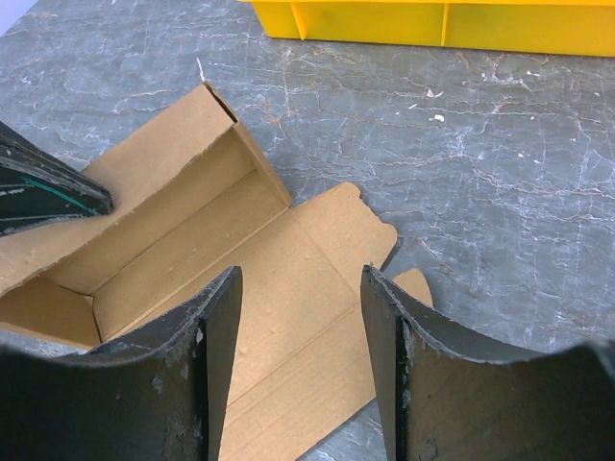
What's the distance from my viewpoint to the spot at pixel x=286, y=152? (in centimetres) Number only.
30.8
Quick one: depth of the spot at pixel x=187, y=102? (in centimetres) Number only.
22.8
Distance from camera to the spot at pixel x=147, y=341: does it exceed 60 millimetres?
Yes.
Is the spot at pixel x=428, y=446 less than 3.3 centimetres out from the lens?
No.
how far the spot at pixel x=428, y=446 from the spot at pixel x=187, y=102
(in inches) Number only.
8.6
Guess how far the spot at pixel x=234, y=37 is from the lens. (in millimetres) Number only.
386
